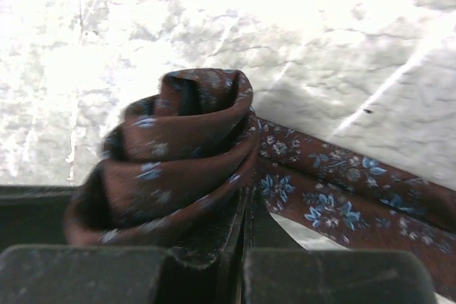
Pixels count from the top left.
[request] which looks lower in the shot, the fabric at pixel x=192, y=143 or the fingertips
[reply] the fingertips
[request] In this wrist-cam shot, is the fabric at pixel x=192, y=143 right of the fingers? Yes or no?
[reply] no
